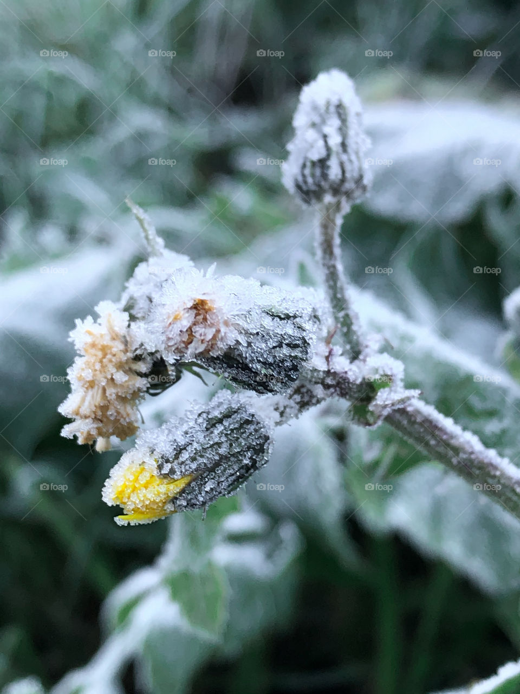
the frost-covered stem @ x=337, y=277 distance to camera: 8.5 cm.
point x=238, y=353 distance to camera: 7.1 cm.
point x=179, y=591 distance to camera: 10.5 cm.
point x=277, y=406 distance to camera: 7.8 cm.
